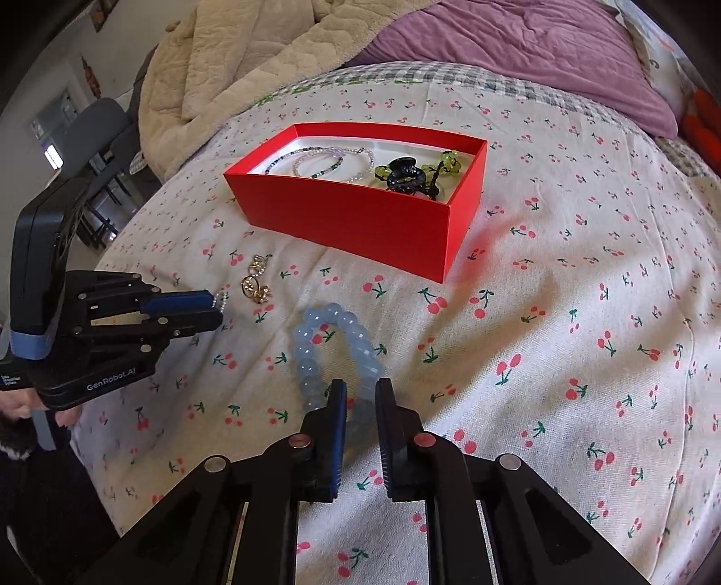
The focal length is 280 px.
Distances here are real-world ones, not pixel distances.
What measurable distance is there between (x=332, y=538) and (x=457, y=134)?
0.808 feet

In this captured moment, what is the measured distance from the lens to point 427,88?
271 mm

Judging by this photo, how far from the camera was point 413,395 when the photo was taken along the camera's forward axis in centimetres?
12.5

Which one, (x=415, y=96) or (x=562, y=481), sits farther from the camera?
(x=415, y=96)

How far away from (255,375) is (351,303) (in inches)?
2.76

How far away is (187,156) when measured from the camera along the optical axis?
469 mm

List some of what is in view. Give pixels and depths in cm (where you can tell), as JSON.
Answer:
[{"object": "red box", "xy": [352, 216], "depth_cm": 15.2}, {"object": "ring", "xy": [221, 299]}, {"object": "blue bead bracelet", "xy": [303, 356]}]

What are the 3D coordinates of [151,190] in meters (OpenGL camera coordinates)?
(-0.904, 0.543, -0.845)

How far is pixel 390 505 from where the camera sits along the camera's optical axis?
99 millimetres

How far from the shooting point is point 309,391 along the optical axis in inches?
5.56

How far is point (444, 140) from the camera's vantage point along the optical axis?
16.2 centimetres

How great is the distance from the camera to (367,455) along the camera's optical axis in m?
0.11

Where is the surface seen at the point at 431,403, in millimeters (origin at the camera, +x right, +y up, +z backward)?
(32, -40, -120)

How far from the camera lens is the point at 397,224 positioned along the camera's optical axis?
0.455 feet

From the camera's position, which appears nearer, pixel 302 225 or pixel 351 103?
pixel 302 225

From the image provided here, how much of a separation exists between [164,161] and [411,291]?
0.73 metres

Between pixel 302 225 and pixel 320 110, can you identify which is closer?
pixel 302 225

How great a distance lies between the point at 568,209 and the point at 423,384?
0.617 ft
